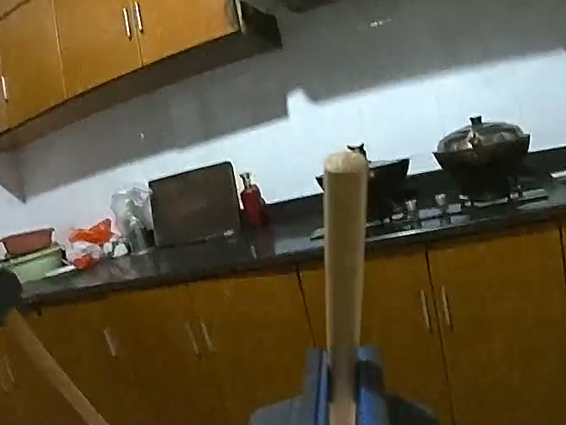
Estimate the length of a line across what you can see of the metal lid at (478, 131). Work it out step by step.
True span ≈ 23.4 cm
Edges: (442, 138), (515, 125)
Span in pixels = √((515 - 442)² + (138 - 125)²) = 74 px
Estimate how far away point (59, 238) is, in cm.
239.7
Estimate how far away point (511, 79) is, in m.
1.779
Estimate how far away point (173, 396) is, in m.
1.718
